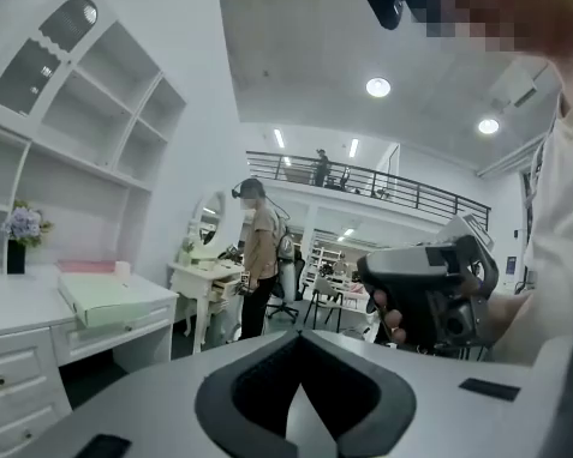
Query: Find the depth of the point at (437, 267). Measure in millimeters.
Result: Approximately 132 mm.
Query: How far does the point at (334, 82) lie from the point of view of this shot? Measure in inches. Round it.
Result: Approximately 151 in.
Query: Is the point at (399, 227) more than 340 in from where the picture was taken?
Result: No.
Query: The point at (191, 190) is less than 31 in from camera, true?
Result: No.
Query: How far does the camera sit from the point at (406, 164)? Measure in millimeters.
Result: Approximately 4494 mm.
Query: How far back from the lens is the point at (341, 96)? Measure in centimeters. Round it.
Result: Approximately 403 cm.
